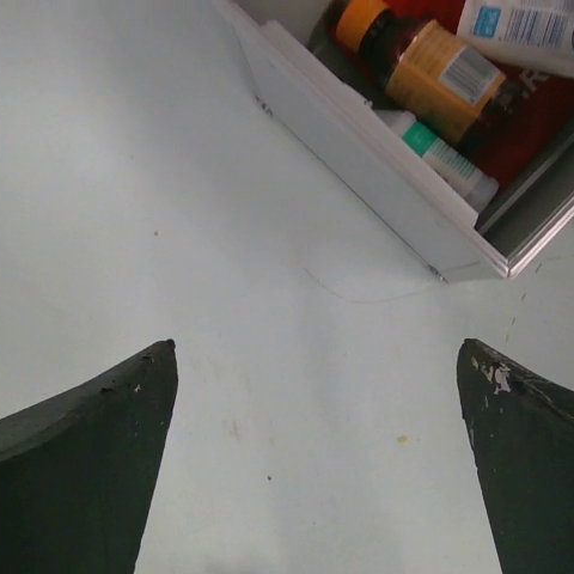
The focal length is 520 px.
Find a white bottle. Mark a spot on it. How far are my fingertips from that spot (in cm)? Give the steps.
Where the fingertips would meet: at (315, 354), depth ~ 14.9 cm
White bottle: at (474, 184), depth ~ 26.4 cm
Forward = object depth - fingertip depth = 26.4 - 14.9 = 11.5 cm
Right of the fingertips ~ 8.0 cm
Down from the fingertips ~ -7.2 cm
Distance = sqrt(forward**2 + right**2 + down**2) = sqrt(11.5**2 + 8.0**2 + (-7.2)**2) = 15.8 cm
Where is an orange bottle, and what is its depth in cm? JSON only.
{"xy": [441, 80], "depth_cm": 25.6}
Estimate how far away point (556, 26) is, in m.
0.243
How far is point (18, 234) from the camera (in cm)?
31.9
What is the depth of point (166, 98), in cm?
31.7
